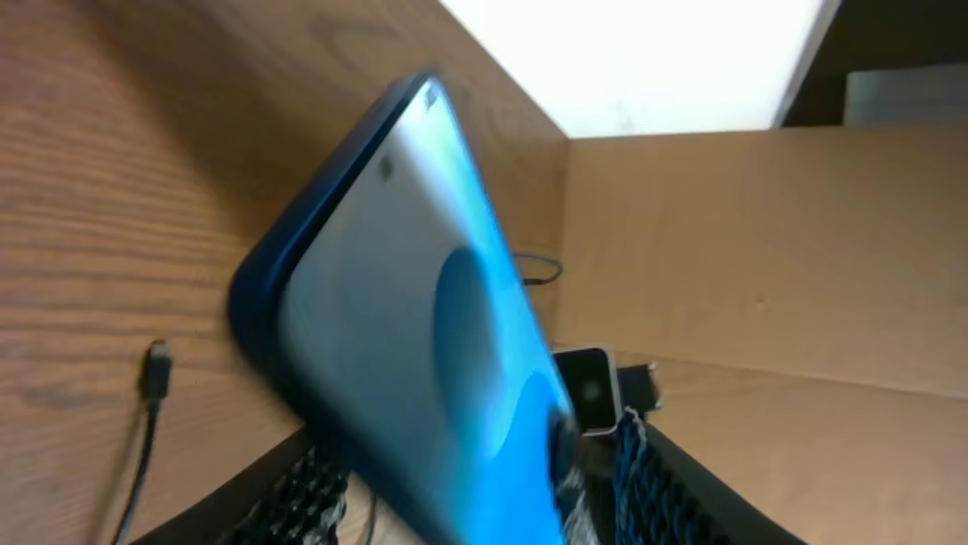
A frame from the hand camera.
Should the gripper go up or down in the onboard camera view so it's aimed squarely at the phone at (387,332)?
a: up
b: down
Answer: a: up
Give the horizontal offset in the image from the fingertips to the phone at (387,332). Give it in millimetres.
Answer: left 15 millimeters
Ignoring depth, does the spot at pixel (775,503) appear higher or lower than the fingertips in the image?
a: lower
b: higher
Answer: a: lower
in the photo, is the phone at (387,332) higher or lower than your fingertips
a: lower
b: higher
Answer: b: higher
